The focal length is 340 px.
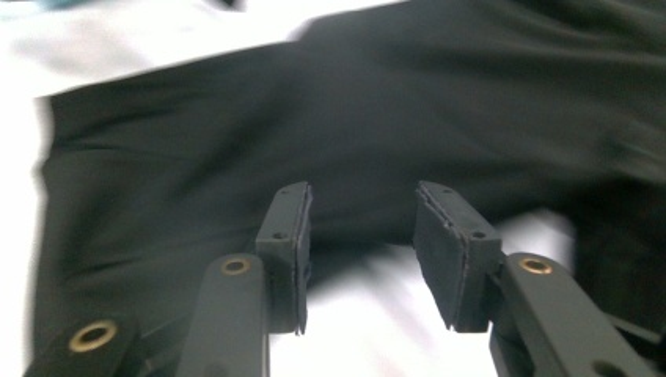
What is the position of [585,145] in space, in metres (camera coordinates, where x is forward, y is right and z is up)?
(0.170, 0.128, 0.022)

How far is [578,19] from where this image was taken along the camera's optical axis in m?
0.214

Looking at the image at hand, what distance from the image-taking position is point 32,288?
0.138 metres

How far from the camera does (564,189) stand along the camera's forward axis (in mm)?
157

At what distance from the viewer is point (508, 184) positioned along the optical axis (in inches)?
6.33

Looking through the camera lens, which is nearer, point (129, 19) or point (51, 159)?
point (51, 159)

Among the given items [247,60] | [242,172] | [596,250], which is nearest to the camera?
[596,250]

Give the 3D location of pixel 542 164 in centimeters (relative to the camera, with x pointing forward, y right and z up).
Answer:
(16.3, 10.1, 1.2)

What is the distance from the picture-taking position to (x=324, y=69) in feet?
0.675

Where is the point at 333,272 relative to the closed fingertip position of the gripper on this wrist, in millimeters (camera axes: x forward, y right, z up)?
(29, -8, -26)

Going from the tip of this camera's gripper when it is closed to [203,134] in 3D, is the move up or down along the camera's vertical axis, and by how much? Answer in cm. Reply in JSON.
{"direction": "up", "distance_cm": 3.8}

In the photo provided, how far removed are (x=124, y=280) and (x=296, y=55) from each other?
0.157 m

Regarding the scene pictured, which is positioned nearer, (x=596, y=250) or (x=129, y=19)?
(x=596, y=250)

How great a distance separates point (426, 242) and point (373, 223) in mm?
63

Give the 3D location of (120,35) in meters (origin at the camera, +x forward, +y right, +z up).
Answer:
(0.231, -0.145, 0.105)

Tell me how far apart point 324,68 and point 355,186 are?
86 millimetres

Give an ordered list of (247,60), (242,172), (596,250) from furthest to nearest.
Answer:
(247,60) → (242,172) → (596,250)

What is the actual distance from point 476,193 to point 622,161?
0.242ft

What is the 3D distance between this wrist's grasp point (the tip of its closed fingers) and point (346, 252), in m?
0.039

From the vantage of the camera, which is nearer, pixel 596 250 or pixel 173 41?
pixel 596 250

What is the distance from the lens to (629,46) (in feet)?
0.658

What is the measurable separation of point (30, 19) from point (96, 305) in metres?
0.244

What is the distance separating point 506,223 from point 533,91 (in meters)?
0.090

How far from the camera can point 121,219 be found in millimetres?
159

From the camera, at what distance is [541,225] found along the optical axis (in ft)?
0.481

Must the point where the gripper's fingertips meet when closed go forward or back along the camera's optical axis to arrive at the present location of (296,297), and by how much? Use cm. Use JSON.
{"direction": "back", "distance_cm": 4.3}

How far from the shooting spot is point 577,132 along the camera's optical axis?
0.573 ft
